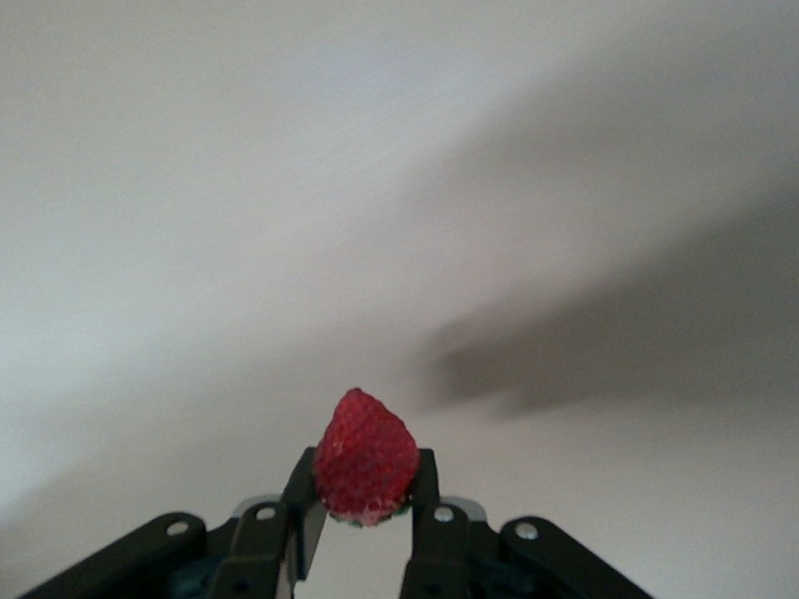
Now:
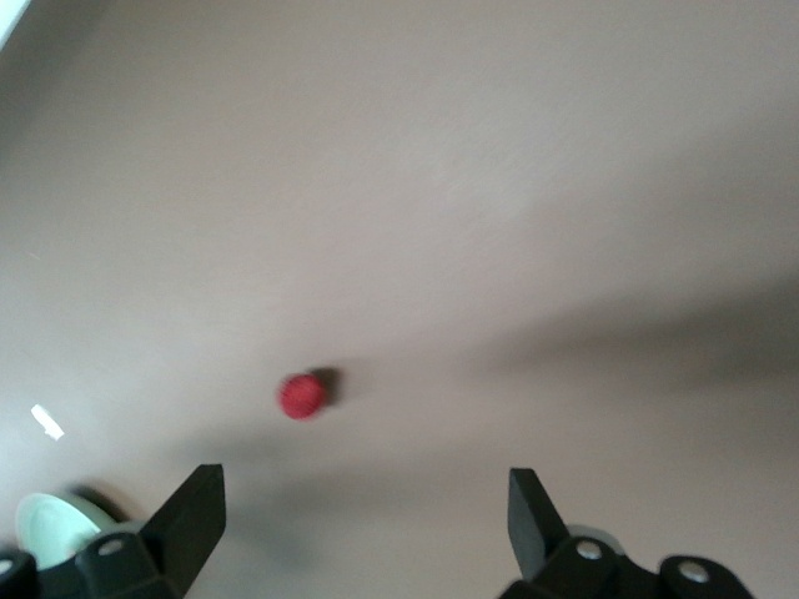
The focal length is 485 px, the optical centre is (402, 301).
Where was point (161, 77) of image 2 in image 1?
out of view
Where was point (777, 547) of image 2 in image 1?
[590, 521]
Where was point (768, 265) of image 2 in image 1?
[548, 208]
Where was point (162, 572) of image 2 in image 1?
on the gripper
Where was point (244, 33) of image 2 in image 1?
out of view
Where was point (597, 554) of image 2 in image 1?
on the gripper
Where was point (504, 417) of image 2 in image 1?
[297, 415]
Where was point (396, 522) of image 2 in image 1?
hidden
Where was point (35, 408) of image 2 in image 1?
out of view
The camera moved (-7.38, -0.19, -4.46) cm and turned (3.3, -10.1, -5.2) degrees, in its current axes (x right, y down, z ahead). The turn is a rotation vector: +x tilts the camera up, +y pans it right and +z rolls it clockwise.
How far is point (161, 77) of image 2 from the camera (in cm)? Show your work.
Same point in image 1: out of view, so can't triangulate
Estimated depth ≈ 31.7 cm
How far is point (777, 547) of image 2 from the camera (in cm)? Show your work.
Same point in image 1: (590, 521)
Lens distortion: small
Without the rotation = (590, 521) rotated by (-3.3, 10.1, 5.2) degrees = (679, 600)
Shift in x = 679 - 777 = -98 px
Pixels from centre = 679 - 402 = 277 px
Depth = (focal length * move right - pixels from centre * move ahead) / shift = (485 * (-7.38) - 277 * (-4.46)) / (-98) = (-3579.3 - (-1235.42)) / (-98) = -2343.88 / (-98) = 23.9 cm
